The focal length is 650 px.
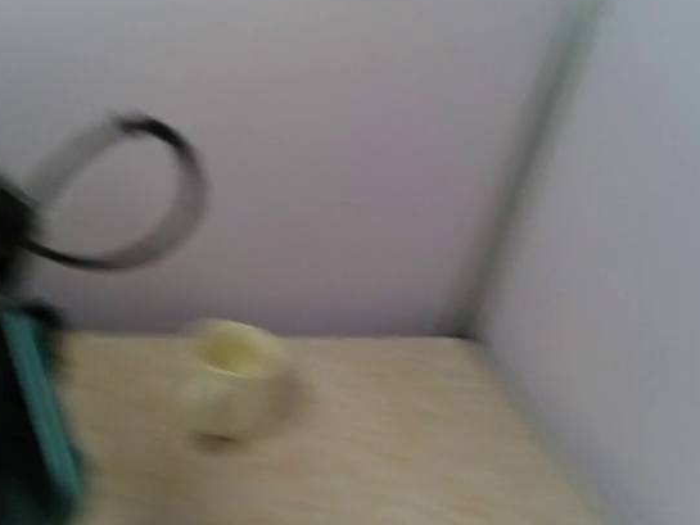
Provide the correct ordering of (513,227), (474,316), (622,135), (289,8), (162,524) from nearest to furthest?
(162,524), (289,8), (622,135), (513,227), (474,316)

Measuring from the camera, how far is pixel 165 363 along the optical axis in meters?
0.736

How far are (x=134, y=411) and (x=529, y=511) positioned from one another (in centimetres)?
44.1

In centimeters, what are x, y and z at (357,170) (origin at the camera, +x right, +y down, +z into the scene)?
(1.0, -11.6, 81.7)

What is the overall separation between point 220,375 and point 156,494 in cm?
13.0

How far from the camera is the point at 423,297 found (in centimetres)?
97.2

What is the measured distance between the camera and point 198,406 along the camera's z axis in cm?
66.0

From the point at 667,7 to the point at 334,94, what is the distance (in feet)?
1.352

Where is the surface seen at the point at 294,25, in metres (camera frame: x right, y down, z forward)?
(-0.059, -0.259, 0.690)

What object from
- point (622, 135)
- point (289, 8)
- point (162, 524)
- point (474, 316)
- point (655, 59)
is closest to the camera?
point (162, 524)

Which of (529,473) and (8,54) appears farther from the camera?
(529,473)

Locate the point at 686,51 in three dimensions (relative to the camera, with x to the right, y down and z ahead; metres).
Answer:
(0.386, -0.241, 0.687)

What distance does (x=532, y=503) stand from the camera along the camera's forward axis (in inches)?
27.34

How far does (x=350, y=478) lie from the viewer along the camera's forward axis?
0.660 metres

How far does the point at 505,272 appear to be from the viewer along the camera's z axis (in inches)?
38.25

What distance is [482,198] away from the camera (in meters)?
0.915

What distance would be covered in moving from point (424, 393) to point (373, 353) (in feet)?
0.301

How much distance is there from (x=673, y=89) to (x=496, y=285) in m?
0.396

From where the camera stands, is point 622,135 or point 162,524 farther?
point 622,135

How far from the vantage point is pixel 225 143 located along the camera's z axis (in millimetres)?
734

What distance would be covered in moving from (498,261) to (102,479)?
25.25 inches

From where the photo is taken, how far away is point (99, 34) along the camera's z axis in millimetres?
618

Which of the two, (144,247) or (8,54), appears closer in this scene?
(8,54)
